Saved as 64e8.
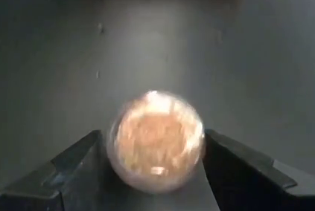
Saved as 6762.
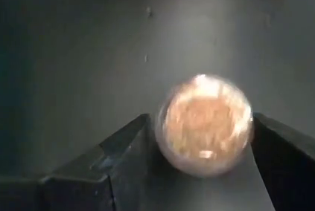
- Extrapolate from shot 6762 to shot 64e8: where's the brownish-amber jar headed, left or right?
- left
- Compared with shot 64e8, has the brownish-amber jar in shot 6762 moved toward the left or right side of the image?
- right
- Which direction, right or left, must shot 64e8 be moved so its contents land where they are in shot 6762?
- right
